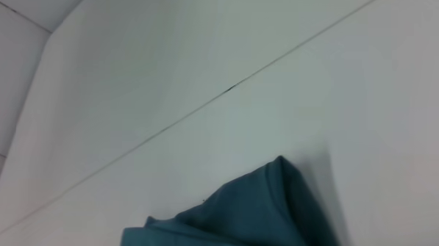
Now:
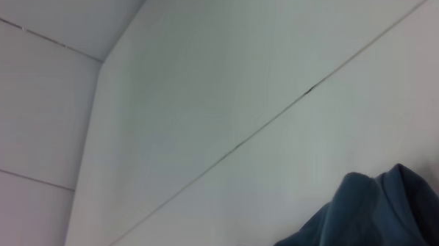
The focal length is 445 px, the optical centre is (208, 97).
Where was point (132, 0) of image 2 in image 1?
out of view
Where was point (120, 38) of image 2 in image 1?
[72, 12]
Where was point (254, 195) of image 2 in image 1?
[170, 175]
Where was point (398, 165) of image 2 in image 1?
[280, 157]
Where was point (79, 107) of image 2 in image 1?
[22, 75]
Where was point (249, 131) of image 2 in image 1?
[176, 118]
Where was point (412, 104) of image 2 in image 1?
[306, 110]
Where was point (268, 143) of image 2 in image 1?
[190, 130]
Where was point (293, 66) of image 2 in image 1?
[222, 64]
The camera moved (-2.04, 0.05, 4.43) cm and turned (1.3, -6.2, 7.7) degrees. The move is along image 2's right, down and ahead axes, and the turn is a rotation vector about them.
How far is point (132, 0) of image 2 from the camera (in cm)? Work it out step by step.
In image 1: out of view, so can't triangulate
Estimated depth: about 104.7 cm
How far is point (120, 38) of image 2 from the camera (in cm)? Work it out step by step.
In image 1: (72, 12)
Lens distortion: small
Corrected for the turn = (72, 12) rotated by (-1.3, 6.2, -7.7) degrees = (114, 40)
Parallax in x = 114 - 120 = -6 px, too small to triangulate
Estimated depth: about 113.9 cm
